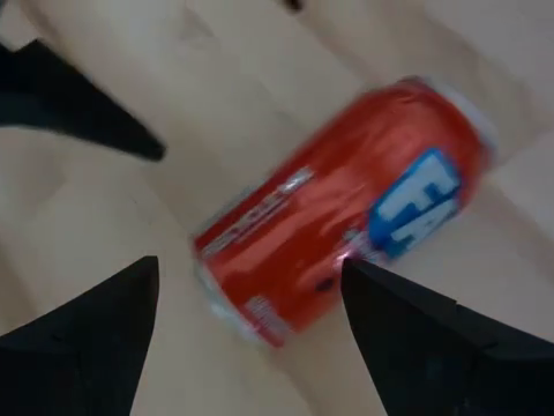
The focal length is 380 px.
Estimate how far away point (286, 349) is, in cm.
19.2
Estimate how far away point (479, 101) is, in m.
0.189
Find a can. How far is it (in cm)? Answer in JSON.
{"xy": [376, 180], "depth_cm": 13.7}
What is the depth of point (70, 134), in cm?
15.1
